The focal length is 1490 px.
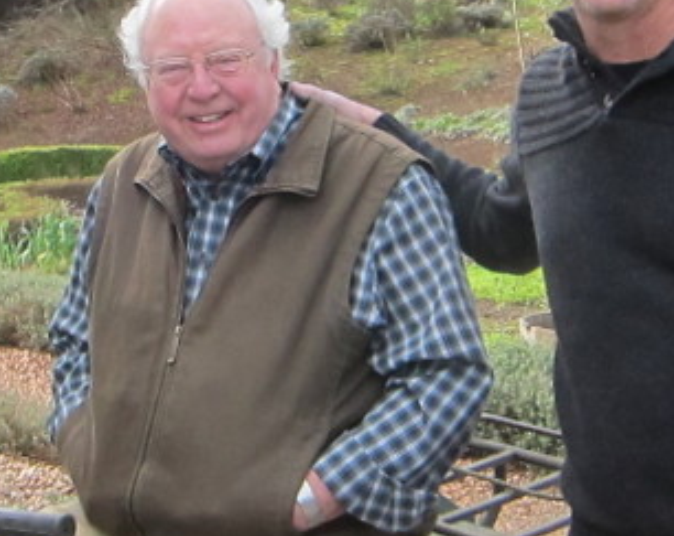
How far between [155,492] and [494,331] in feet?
18.7

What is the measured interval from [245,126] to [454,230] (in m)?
0.38

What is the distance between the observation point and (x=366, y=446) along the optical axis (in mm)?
2240

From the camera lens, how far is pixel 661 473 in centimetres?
180

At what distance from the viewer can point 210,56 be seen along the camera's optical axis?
248cm

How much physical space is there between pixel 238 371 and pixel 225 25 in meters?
0.61

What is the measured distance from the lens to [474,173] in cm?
252

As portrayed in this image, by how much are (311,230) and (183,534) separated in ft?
1.63

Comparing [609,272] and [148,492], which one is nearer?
[609,272]

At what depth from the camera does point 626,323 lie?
1.81 m

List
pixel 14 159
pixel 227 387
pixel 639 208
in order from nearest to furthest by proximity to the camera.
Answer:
1. pixel 639 208
2. pixel 227 387
3. pixel 14 159

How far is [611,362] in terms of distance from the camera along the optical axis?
1.83m

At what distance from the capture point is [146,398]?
7.60 feet

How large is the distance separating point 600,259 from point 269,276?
2.10ft

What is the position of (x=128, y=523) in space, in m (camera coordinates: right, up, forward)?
(-0.31, -0.39, 2.34)

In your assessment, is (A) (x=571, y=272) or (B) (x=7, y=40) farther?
(B) (x=7, y=40)

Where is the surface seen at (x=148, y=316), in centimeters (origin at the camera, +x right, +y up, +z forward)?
(-29, -7, 238)

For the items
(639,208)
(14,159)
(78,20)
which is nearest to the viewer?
(639,208)

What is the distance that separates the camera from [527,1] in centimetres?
2290

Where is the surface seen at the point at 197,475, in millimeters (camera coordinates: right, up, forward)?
(-204, -303, 2241)

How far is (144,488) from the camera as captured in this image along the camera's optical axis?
2.28 meters

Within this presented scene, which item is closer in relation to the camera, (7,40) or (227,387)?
(227,387)

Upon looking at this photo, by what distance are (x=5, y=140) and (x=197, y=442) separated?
18.2 m
